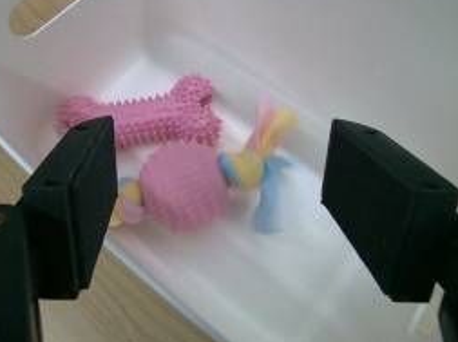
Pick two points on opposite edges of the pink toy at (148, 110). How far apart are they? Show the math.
Actual size ~ 11.1 cm
Edge pixels: (58, 112), (210, 109)
Apparent size = sqrt((210 - 58)**2 + (112 - 109)**2) = 152 px
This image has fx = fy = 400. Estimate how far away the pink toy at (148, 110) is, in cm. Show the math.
Depth = focal length * actual size / apparent size = 400 * 11.1 / 152 = 29.2 cm
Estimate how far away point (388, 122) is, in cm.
25.2
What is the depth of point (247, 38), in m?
0.301
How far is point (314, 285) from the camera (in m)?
0.241
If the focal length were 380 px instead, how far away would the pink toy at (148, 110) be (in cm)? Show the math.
Depth = focal length * actual size / apparent size = 380 * 11.1 / 152 = 27.8 cm
